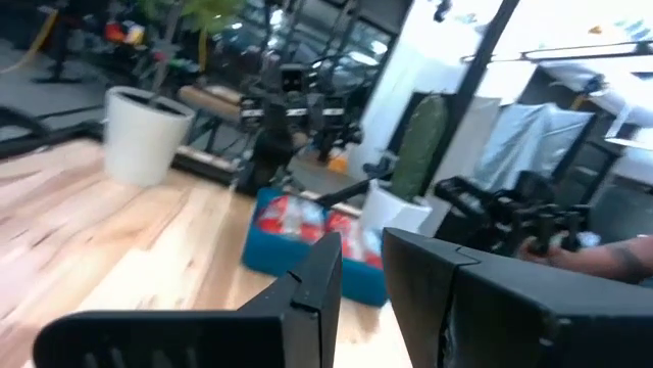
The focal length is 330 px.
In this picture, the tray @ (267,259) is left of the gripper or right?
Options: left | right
left
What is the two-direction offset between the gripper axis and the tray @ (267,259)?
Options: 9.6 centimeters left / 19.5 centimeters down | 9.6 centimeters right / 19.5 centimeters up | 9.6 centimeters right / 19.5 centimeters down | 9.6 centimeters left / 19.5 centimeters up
9.6 centimeters left / 19.5 centimeters down
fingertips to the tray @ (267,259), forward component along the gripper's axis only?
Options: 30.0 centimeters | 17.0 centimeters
30.0 centimeters
